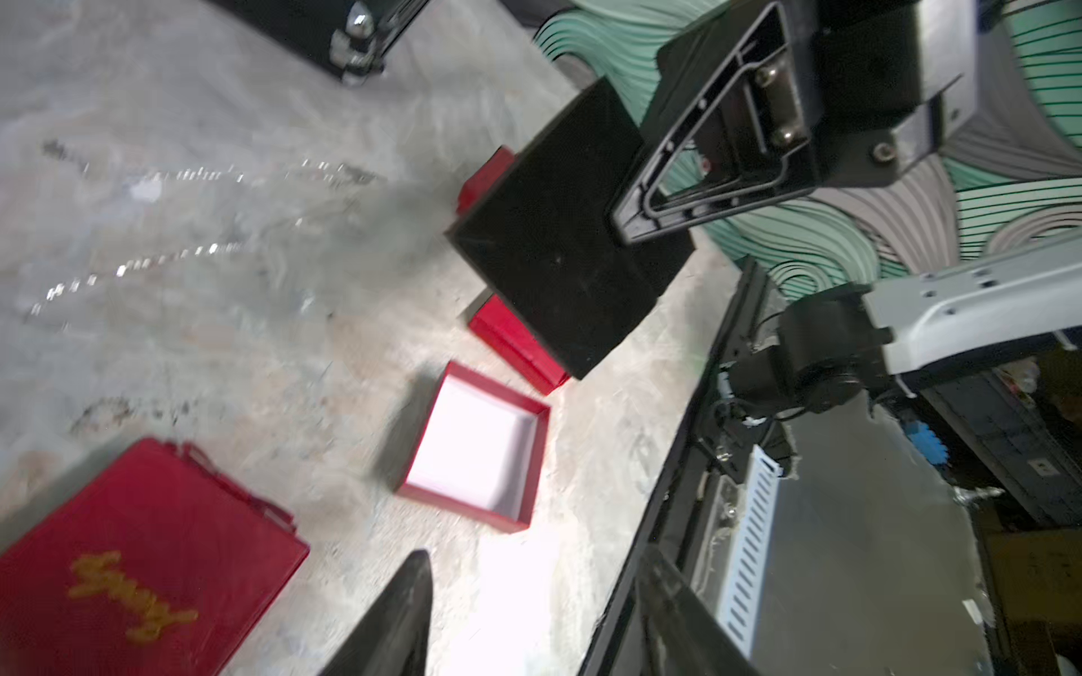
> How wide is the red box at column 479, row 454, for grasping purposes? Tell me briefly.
Somewhere near 86 mm.
